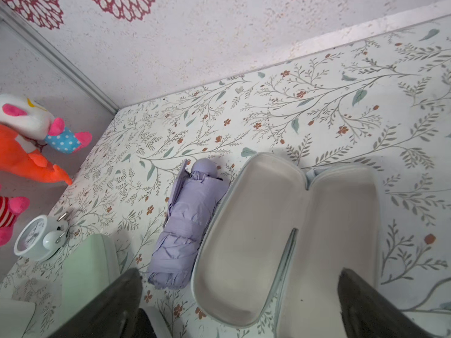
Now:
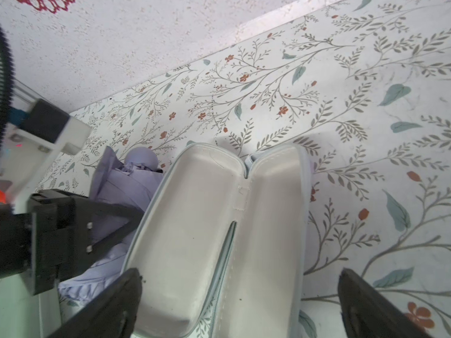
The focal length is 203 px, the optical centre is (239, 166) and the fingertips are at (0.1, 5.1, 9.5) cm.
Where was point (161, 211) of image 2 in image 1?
[227, 214]
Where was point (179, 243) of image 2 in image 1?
[242, 242]
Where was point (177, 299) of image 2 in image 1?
[239, 291]
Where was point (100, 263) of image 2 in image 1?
[180, 256]
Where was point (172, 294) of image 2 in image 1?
[234, 285]
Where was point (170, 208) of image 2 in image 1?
[237, 210]
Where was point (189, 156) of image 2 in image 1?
[253, 164]
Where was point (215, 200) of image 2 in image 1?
[277, 207]
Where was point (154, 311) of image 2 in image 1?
[218, 298]
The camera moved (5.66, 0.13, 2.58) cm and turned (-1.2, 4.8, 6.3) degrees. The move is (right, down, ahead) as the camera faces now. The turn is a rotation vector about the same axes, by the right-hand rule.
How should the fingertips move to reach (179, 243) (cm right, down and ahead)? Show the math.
In image 1: (242, 242)
Lens distortion: small
With the camera's turn undone = (242, 242) rotated by (1.2, -4.8, -6.3) degrees = (233, 237)
Shift in x = 233 - 179 = 54 px
Pixels from centre = 233 - 239 = -6 px
Depth = (focal length * move right - pixels from centre * move ahead) / shift = (203 * 5.66 - (-6) * 2.58) / 54 = (1148.98 - (-15.48)) / 54 = 1164.46 / 54 = 21.6 cm
Right of the camera: about -6.5 cm
Down from the camera: about 7.7 cm
Offset = (right, down, depth) - fingertips = (-6.5, 7.7, 21.6) - (0.1, 5.1, 9.5) = (-6.6, 2.6, 12.1) cm
Between the fingers? no
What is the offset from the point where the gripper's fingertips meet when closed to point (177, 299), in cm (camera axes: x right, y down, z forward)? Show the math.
In image 1: (239, 291)
Lens distortion: small
With the camera's turn undone = (239, 291) rotated by (1.2, -4.8, -6.3) degrees = (235, 285)
Shift in x = 235 - 177 = 58 px
Pixels from centre = 235 - 239 = -4 px
Depth = (focal length * move right - pixels from centre * move ahead) / shift = (203 * 5.66 - (-4) * 2.58) / 58 = (1148.98 - (-10.32)) / 58 = 1159.3 / 58 = 20.0 cm
Right of the camera: about -6.1 cm
Down from the camera: about 12.3 cm
Offset = (right, down, depth) - fingertips = (-6.1, 12.3, 20.0) - (0.1, 5.1, 9.5) = (-6.2, 7.2, 10.5) cm
Between the fingers? no
